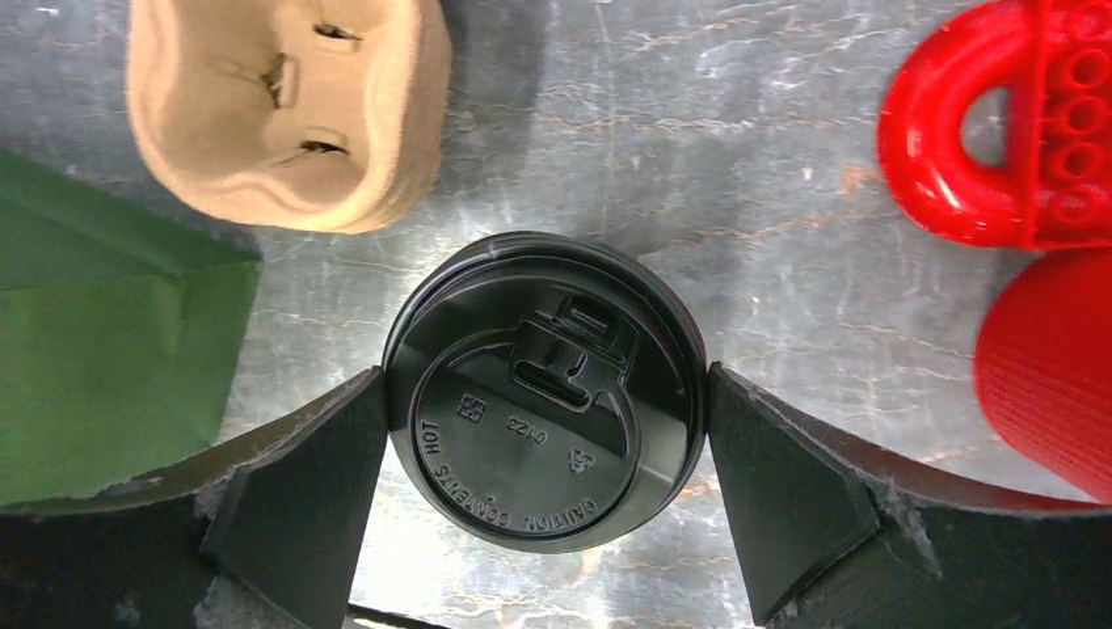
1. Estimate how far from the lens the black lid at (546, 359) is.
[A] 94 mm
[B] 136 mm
B
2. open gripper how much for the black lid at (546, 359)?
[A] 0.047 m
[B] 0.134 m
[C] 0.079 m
C
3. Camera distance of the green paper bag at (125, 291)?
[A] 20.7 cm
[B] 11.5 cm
A
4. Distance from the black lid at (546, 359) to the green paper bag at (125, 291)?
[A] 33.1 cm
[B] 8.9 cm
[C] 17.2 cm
C
